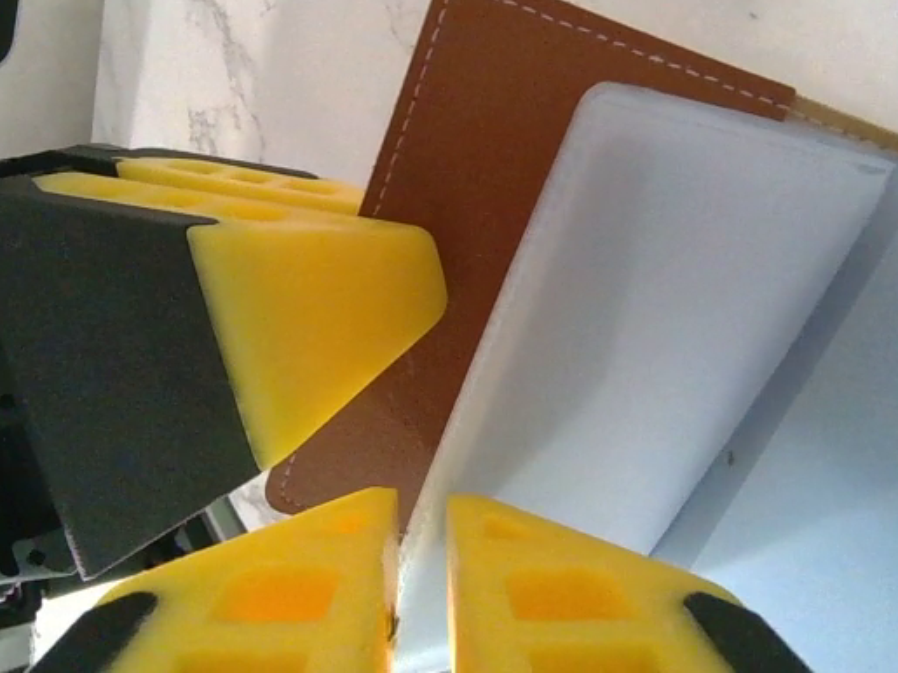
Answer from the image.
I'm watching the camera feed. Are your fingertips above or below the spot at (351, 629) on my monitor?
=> In the photo, the fingertips are above the spot at (351, 629).
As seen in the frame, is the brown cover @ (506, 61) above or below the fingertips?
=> The brown cover @ (506, 61) appears above the fingertips in the frame.
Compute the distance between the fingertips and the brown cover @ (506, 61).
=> Something like 7.0 cm.
